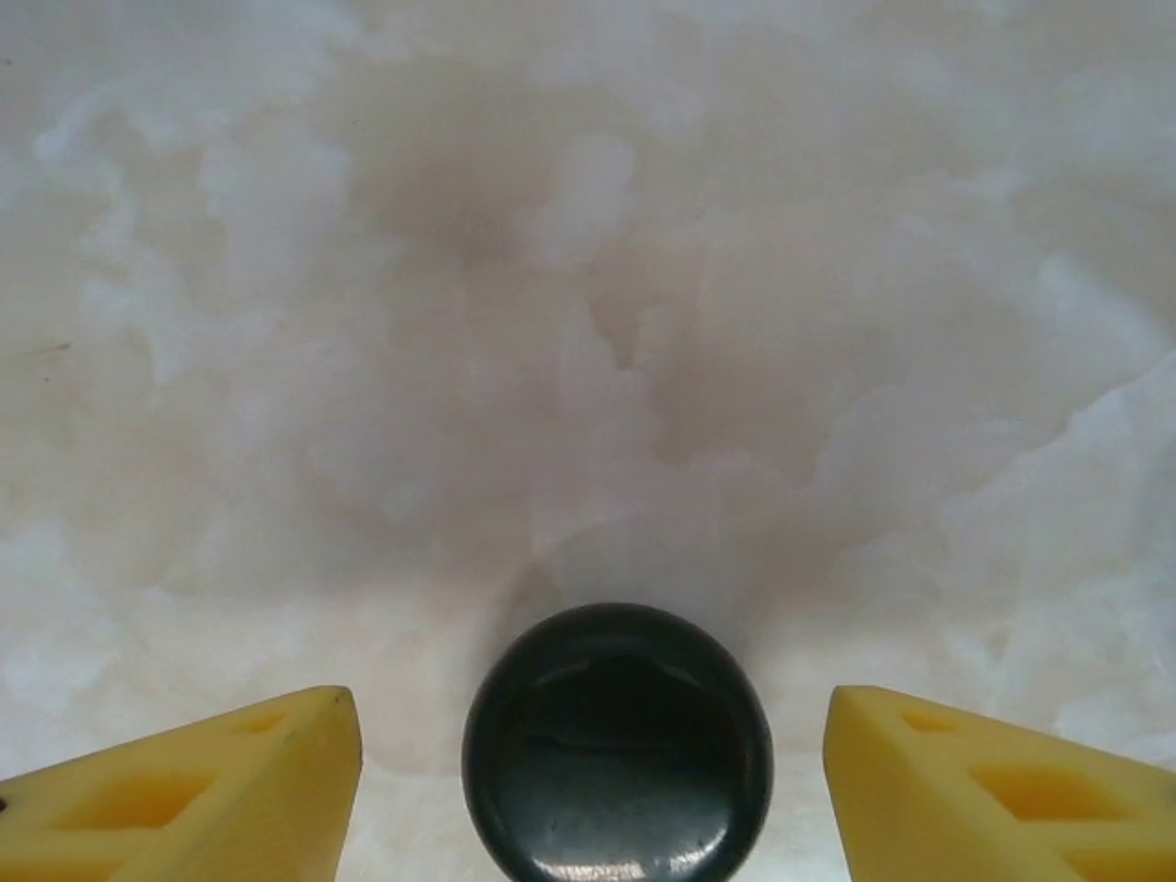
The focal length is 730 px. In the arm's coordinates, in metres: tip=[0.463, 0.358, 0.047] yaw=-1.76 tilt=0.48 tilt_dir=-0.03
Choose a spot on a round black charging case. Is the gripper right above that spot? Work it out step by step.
Round black charging case: at (616, 745)
Going straight down, the gripper lands at: (600, 687)
Gap right in the image: about 0.003 m
Gap up in the image: about -0.009 m
Image right, in the arm's axes = (cos(yaw), sin(yaw)) = (cos(-1.76), sin(-1.76)) = (-0.188, -0.982)
Image up, in the arm's axes = (-sin(yaw), cos(yaw)) = (0.982, -0.188)
Move = gap right * image right + gap up * image up = 0.003 * (-0.188, -0.982) + (-0.009) * (0.982, -0.188) = (-0.009, -0.001) m
New position = tip + move = (0.463, 0.358) + (-0.009, -0.001) = (0.454, 0.357) m
Length of the move = sqrt((-0.009)^2 + (-0.001)^2) = 0.009 m
Lined up (within 0.02 m)? 0.009 < 0.02, so yes
